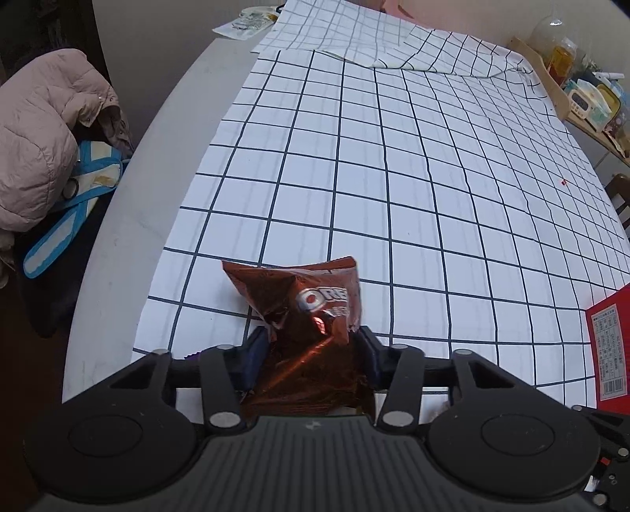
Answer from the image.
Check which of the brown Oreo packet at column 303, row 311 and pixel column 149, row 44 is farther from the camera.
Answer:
pixel column 149, row 44
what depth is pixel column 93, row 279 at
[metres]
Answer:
0.182
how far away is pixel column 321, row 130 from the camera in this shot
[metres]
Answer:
0.283
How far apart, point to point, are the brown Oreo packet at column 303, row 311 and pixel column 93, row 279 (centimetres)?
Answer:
17.4
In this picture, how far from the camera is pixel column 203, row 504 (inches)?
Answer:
1.4
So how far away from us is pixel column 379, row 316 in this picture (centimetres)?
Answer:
19.9
